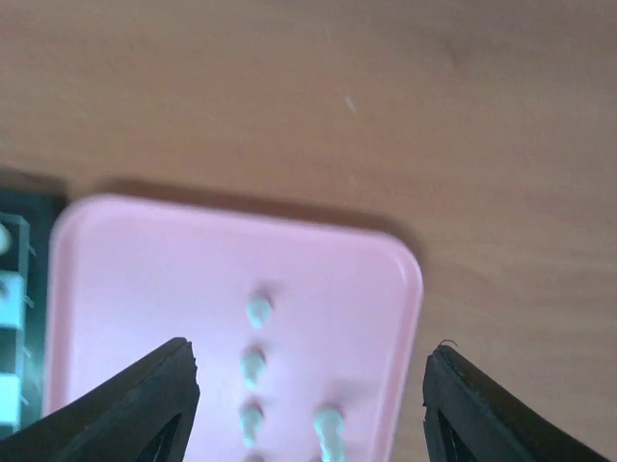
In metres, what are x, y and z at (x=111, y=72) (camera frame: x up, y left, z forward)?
(0.091, 0.114, 0.216)

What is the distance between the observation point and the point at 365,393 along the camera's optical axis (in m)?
0.254

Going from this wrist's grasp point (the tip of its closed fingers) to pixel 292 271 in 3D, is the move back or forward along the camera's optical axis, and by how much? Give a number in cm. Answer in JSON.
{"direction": "forward", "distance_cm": 14.3}

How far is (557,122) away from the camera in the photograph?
0.772 ft

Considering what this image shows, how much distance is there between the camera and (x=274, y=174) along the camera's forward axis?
0.231 meters

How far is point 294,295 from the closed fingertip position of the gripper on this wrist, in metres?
0.146

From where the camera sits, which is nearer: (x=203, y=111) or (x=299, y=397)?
(x=203, y=111)

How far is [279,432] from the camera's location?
254mm

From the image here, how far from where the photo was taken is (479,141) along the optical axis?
0.770ft

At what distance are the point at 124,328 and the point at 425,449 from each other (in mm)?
222

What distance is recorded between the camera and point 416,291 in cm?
24.0

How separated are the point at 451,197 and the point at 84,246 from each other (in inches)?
8.98

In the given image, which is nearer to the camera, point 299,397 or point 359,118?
point 359,118

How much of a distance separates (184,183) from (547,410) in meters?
0.294

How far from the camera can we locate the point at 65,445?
49mm

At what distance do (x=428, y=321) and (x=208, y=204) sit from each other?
0.162 meters

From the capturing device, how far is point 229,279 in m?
0.236

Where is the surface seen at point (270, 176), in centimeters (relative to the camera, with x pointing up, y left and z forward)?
(3.3, 2.4, 23.1)

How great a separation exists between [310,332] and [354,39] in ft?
0.597

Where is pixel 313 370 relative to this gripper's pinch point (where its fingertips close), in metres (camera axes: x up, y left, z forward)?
(-0.059, -0.002, 0.154)

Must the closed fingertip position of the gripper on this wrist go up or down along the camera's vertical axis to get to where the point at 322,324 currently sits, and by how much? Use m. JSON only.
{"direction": "down", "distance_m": 0.027}

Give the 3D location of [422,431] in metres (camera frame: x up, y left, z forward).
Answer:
(-0.142, -0.080, 0.264)

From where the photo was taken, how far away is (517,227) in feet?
0.803

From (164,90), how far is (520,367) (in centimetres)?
29.4
